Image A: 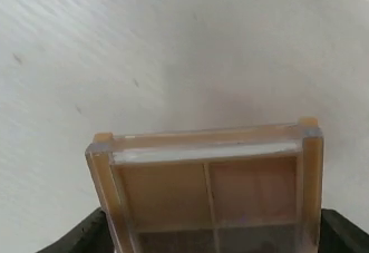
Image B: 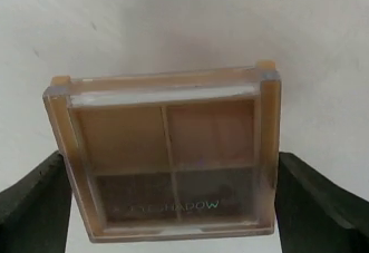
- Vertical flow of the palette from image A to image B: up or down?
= up
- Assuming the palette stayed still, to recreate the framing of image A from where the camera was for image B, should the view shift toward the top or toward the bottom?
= toward the top
